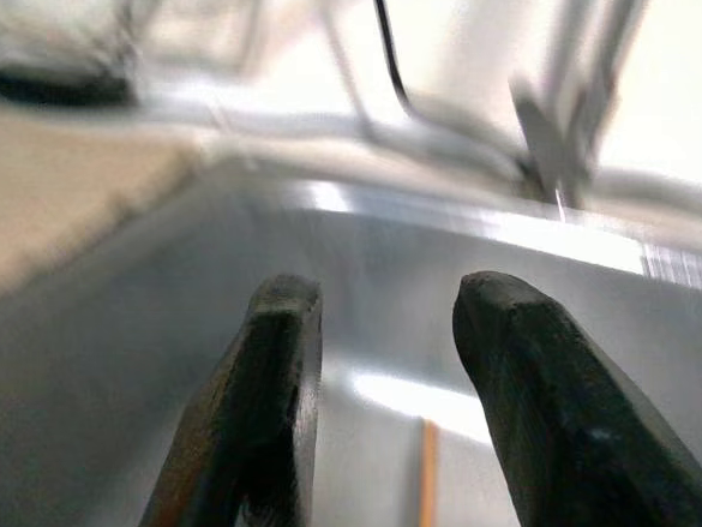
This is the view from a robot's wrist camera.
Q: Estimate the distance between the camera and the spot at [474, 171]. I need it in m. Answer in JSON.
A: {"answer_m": 0.370}
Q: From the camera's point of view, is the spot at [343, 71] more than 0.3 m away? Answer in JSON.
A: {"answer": true}
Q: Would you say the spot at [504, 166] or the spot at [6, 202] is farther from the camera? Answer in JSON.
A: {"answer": "spot at [504, 166]"}
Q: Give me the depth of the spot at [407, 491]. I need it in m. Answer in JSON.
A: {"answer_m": 0.343}
